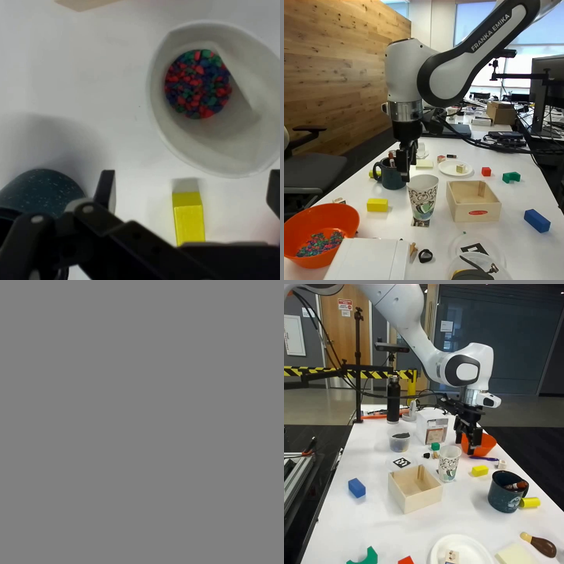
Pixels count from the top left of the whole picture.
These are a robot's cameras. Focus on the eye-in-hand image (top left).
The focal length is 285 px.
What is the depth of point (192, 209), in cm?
27.5
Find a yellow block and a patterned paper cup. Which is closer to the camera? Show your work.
Yellow block: pixel (189, 221), depth ≈ 27.9 cm
Patterned paper cup: pixel (272, 101), depth ≈ 19.2 cm
Comparison: 19.2 < 27.9
Closer to the camera: patterned paper cup
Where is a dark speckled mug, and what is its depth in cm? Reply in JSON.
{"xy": [40, 190], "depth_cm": 26.3}
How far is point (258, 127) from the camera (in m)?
0.20
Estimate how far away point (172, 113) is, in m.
0.25
